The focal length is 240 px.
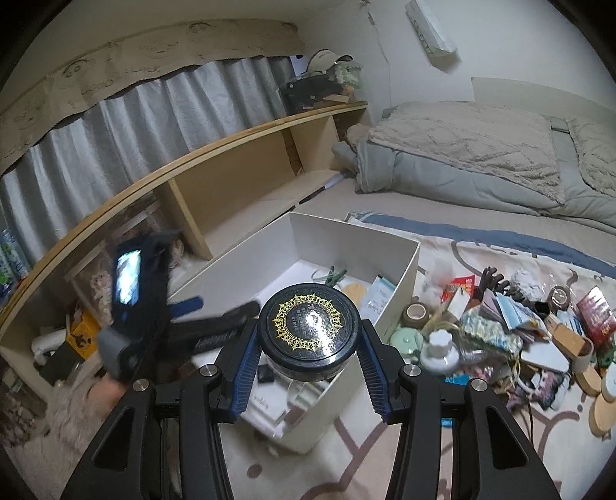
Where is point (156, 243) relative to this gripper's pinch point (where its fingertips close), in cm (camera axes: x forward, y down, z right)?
(3.0, -5.3, -12.3)

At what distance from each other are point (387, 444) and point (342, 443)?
0.052 meters

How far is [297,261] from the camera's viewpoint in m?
0.522

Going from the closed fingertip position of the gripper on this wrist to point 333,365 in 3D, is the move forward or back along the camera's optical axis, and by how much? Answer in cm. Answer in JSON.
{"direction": "back", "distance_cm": 3.6}

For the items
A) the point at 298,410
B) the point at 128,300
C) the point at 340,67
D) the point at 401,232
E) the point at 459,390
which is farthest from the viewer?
the point at 340,67

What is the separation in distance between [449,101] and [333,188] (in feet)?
2.151

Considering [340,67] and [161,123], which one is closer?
[161,123]

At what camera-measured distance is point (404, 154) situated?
0.657 metres

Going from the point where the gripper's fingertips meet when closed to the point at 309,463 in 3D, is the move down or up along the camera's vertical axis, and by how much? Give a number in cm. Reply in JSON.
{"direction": "down", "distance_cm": 19.0}

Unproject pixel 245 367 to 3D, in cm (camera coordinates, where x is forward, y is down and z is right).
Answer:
(8.2, 3.9, -2.5)

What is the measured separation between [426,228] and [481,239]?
0.448 ft

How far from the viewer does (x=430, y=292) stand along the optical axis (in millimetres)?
346

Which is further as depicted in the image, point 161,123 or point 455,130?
point 161,123

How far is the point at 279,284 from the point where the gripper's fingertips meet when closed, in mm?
349

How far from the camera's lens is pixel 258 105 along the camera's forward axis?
3.005 feet

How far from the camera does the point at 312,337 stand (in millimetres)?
100

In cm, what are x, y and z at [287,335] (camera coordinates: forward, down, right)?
(10.1, 3.1, -1.0)

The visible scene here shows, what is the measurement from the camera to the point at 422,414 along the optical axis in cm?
5.4

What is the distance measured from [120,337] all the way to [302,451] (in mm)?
214

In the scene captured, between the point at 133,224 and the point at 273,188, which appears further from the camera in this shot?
the point at 273,188

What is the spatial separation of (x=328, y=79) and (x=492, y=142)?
2.437 feet

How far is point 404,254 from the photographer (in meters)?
0.343

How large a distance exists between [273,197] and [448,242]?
68.3cm

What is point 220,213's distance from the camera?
2.793 ft

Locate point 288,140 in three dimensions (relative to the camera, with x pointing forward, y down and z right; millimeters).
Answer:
(1022, -592, -102)

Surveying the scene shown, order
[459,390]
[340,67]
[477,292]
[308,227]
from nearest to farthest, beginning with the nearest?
[459,390] < [477,292] < [308,227] < [340,67]

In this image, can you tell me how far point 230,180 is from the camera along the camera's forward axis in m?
0.851
